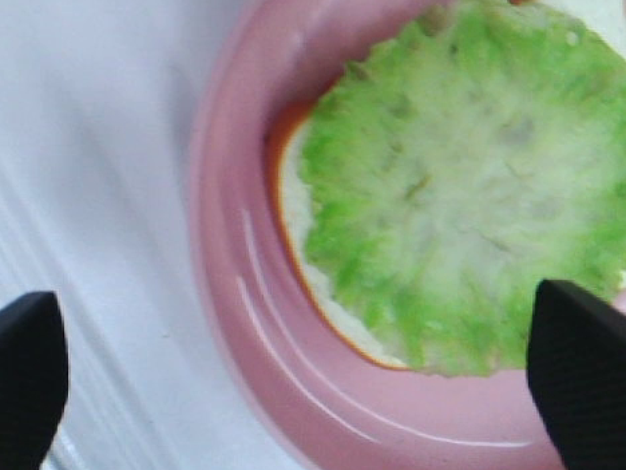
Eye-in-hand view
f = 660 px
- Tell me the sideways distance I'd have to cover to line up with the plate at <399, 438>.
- 1.5 in right.
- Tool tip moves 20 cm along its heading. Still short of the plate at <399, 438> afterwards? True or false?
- False.
